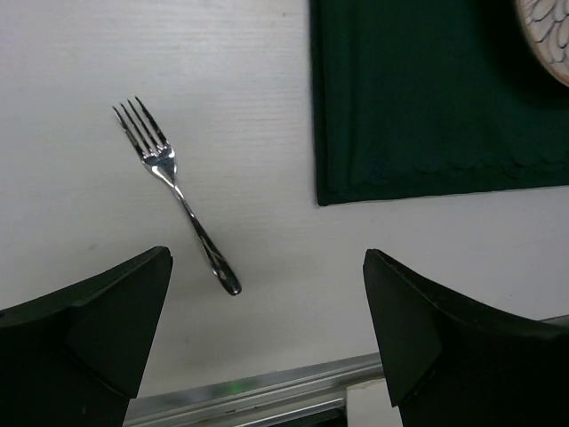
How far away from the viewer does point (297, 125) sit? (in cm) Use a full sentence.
Seen from the camera, point (297, 125) lies at a depth of 26.9 cm.
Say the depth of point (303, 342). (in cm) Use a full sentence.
The range from the camera to point (303, 342) is 31.4 cm.
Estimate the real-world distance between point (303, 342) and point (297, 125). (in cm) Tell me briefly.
Straight-line distance, point (303, 342) to point (297, 125): 18.8 cm.
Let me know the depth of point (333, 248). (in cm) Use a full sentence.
The distance between the lens and point (333, 248) is 30.0 cm.
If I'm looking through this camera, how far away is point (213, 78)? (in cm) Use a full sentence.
From where the picture was taken, point (213, 78) is about 24.7 cm away.
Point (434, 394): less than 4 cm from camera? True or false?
false
